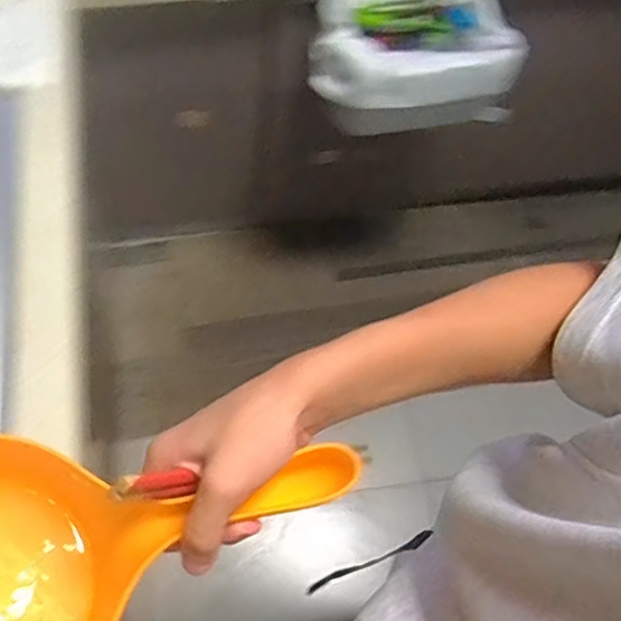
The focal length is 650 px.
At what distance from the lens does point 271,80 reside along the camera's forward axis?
1336 millimetres

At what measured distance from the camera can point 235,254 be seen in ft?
5.446

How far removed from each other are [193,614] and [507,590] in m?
1.062

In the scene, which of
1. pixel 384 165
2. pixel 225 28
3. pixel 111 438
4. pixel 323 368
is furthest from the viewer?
pixel 384 165

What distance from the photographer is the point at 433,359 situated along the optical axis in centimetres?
38.5

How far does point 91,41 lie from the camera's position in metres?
1.409

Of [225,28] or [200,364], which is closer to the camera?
[225,28]

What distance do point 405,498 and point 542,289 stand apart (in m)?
1.186

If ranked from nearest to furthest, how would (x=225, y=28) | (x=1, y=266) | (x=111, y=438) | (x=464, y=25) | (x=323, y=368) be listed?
1. (x=323, y=368)
2. (x=1, y=266)
3. (x=464, y=25)
4. (x=225, y=28)
5. (x=111, y=438)

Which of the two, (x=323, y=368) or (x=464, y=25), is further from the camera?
(x=464, y=25)

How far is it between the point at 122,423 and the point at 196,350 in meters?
0.253

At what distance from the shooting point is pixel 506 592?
1.193 ft

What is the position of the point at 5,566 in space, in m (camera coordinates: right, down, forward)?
(-0.188, 0.158, 0.384)

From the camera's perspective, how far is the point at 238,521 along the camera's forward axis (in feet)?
1.120

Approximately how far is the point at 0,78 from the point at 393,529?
1217 mm

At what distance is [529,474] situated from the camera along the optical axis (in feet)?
1.356

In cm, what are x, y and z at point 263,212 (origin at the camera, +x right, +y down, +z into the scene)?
(-13.3, -27.2, 176.6)

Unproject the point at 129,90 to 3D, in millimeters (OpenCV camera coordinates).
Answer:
(-444, -541, 1526)

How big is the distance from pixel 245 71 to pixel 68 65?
56.1 centimetres

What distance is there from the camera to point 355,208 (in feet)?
5.715

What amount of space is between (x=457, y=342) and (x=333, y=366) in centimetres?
7.8

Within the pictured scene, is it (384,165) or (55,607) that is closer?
(55,607)

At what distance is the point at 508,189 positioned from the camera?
1.746 m
